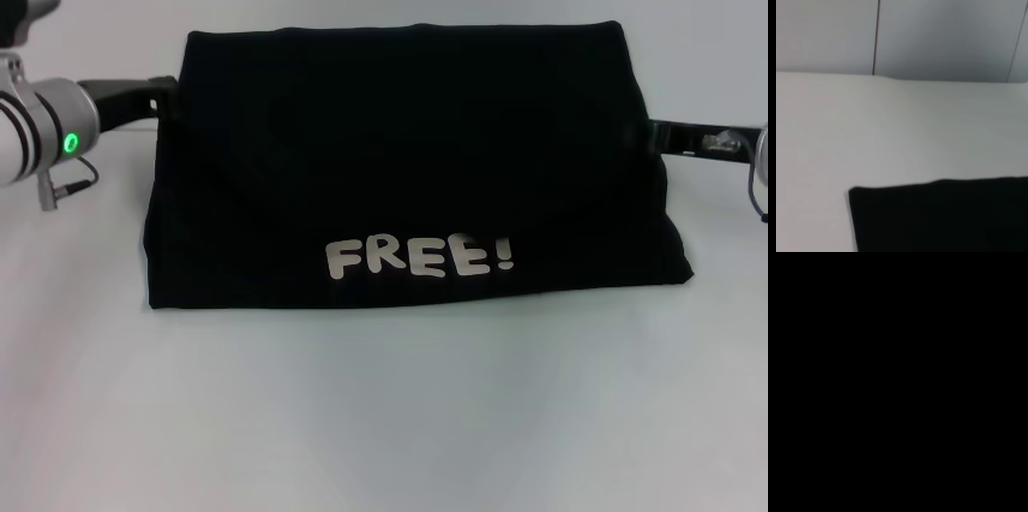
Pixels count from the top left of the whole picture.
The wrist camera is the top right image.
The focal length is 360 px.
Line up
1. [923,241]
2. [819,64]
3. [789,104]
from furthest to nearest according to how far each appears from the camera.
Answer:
[819,64], [789,104], [923,241]

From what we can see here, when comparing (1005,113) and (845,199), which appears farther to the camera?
(1005,113)

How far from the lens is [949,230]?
1.230 feet

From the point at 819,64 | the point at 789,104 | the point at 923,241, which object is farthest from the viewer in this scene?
the point at 819,64

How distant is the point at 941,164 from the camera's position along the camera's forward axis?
48.3 cm

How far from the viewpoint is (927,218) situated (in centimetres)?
38.6

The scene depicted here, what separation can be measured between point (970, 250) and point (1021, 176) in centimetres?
16.8

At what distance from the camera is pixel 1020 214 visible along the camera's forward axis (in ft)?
1.350

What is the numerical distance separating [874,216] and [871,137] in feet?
0.552

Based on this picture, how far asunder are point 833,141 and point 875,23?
0.304 meters

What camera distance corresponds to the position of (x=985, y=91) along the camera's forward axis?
2.476 feet

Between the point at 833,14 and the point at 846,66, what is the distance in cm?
10.7

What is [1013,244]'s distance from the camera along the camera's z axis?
369 millimetres

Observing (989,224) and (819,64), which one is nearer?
(989,224)

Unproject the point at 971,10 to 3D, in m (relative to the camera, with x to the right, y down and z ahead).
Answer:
(0.143, -0.238, 0.733)

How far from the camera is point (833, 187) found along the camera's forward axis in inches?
16.39

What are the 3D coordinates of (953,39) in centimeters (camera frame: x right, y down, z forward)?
(10.8, -18.4, 75.7)

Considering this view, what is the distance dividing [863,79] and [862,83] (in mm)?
25

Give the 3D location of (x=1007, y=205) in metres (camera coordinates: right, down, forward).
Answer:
(0.124, 0.093, 0.423)

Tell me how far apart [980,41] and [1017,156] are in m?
0.334

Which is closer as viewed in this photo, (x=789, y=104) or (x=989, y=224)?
(x=989, y=224)

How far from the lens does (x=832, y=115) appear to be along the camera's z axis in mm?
572

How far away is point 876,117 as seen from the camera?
58.7 centimetres
